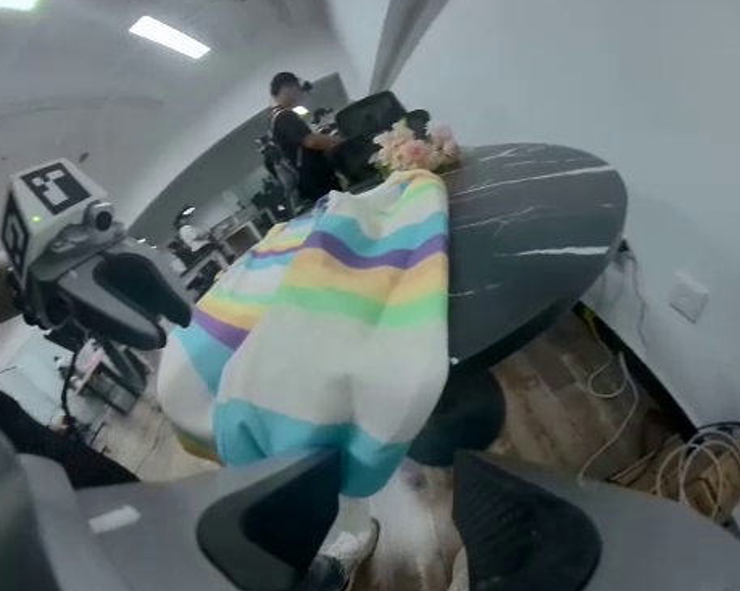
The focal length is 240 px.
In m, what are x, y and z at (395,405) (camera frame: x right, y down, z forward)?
(0.010, 0.045, 0.093)

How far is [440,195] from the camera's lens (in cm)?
22.2

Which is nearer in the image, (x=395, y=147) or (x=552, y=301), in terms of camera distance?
(x=552, y=301)

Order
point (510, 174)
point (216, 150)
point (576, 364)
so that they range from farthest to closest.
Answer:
1. point (216, 150)
2. point (576, 364)
3. point (510, 174)

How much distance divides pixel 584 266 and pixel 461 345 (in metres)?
0.082

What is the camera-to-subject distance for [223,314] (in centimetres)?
29.5

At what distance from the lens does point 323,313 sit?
136mm

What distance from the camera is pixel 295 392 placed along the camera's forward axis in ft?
0.352

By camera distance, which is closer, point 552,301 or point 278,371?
point 552,301

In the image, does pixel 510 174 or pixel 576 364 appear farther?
pixel 576 364

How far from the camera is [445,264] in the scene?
5.51 inches

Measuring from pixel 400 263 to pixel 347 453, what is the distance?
0.388 feet

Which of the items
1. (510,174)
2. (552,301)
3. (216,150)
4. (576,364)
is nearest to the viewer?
(552,301)

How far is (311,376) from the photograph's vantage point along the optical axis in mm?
110

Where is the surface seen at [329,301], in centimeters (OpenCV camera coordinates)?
(-2.3, 0.3, 14.1)

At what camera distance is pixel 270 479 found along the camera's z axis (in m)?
0.052

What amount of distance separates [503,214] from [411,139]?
14.89 inches

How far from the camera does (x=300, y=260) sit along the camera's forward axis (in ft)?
0.558

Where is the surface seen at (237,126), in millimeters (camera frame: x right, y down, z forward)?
(-2216, -2854, 3514)

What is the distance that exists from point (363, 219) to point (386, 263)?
0.072 metres

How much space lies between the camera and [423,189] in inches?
9.53

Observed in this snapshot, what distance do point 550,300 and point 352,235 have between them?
14.8 centimetres

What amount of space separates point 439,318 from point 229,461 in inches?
5.68
